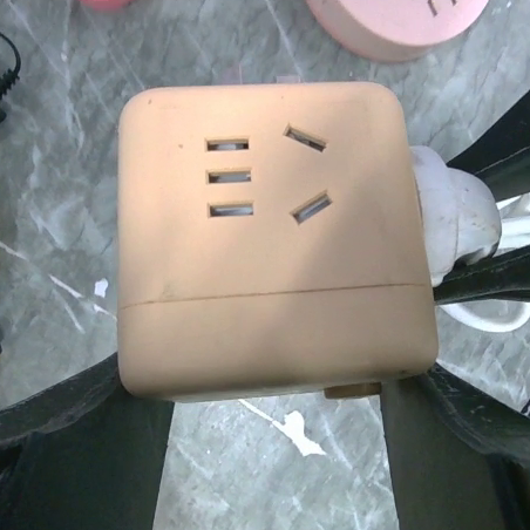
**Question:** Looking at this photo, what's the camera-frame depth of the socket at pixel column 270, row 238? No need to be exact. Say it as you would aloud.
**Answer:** eighty-nine millimetres

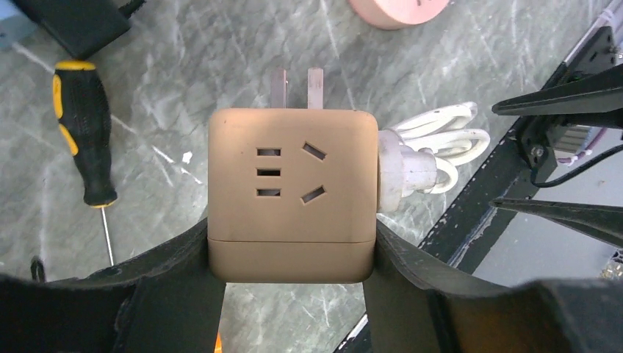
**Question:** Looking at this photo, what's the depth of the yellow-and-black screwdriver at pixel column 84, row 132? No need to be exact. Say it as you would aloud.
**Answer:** one hundred seventy-three millimetres

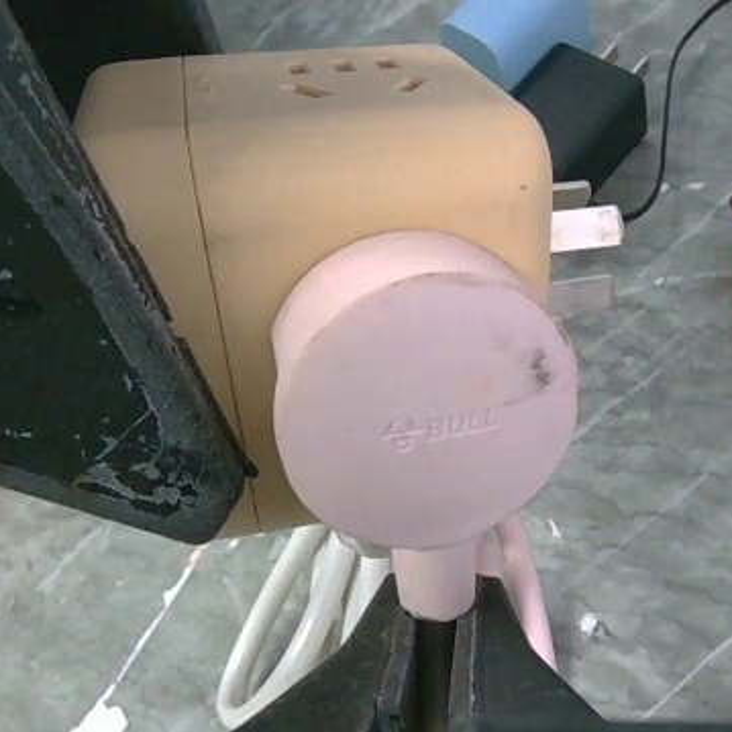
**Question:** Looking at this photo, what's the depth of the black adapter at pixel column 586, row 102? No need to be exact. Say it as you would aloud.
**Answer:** two hundred seventy-three millimetres

